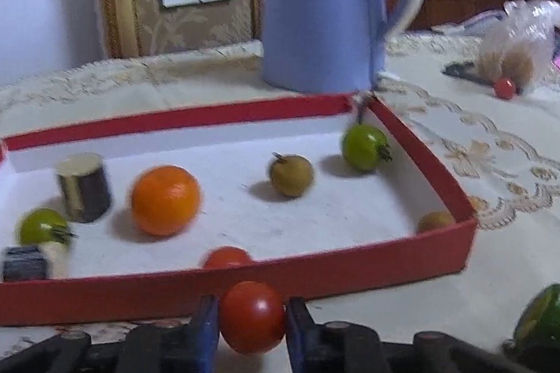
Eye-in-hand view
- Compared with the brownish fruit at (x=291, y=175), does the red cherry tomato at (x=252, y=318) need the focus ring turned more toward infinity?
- no
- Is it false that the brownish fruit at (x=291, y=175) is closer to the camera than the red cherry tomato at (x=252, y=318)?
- yes
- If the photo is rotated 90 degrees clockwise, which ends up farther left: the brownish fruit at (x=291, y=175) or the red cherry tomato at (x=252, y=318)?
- the red cherry tomato
